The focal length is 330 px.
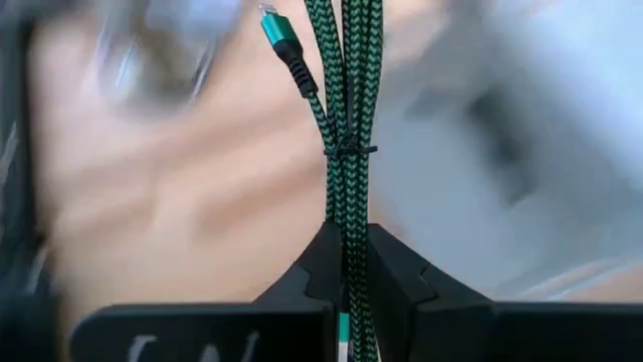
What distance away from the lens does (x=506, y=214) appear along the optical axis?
27.6 cm

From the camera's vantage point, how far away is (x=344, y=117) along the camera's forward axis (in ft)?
0.326

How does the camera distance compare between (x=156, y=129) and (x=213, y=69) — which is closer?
(x=156, y=129)

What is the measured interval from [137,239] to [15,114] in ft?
0.715

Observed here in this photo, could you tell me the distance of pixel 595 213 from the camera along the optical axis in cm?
27.3

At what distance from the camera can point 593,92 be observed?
1.015 ft

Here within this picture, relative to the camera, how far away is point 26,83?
374 millimetres

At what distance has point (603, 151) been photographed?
0.295m

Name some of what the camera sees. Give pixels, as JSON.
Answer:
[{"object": "green braided cable", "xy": [341, 123]}]

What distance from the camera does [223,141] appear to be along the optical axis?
1.083ft

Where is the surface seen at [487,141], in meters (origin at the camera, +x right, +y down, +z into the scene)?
(0.155, -0.040, 0.306)

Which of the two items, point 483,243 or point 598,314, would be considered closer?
point 598,314

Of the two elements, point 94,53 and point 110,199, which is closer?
point 110,199

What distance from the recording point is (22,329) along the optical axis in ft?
0.822

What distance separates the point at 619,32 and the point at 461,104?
13.3 centimetres

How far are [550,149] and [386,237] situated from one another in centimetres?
28.4

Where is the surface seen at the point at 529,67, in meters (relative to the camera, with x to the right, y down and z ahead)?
(0.212, -0.119, 0.332)

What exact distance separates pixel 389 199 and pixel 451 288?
0.229 meters
